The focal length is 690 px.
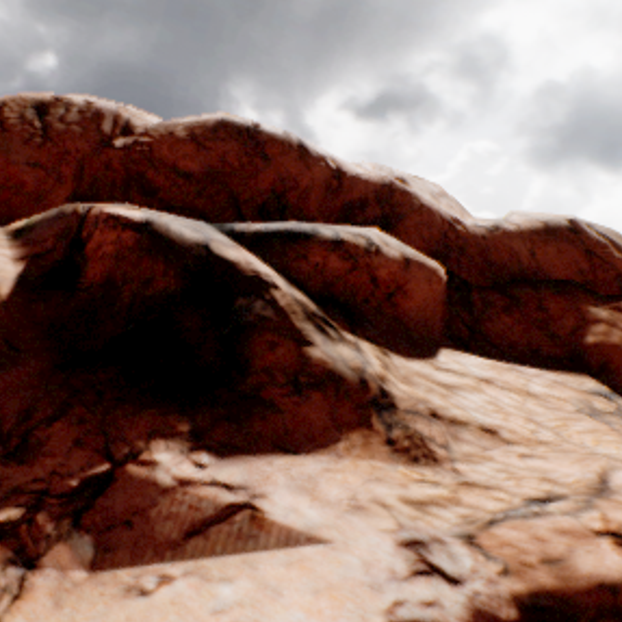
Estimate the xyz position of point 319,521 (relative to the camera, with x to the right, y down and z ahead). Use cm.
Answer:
(11, 356, 1176)

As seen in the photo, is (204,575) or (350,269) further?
(350,269)

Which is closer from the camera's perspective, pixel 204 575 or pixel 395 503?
pixel 204 575

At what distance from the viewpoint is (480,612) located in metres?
9.95

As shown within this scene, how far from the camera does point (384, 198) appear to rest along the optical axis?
23.7 m

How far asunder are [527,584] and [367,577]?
232cm

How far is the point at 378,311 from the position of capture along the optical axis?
66.3 ft

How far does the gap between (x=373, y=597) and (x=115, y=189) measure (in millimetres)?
16357

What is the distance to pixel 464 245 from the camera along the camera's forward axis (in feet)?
79.8

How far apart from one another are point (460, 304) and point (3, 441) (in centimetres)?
1525

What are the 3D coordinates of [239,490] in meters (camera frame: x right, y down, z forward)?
(-1.31, 3.23, 12.31)

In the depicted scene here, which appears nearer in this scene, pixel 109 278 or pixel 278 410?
pixel 278 410

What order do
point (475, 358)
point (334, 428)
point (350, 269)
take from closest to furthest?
point (334, 428) < point (350, 269) < point (475, 358)

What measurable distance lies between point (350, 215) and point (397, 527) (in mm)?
13213

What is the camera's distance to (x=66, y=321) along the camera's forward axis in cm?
1607

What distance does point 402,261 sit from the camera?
67.2 ft

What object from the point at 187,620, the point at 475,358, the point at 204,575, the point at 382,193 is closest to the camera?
the point at 187,620

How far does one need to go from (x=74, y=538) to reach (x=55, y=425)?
2.69m

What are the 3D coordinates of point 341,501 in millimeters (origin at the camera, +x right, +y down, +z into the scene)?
(498, 3398, 12446)

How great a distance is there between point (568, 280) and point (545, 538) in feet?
52.0

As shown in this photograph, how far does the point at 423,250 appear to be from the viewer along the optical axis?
2382 cm

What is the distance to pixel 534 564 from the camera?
11.0 m

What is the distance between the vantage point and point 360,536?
1152 cm
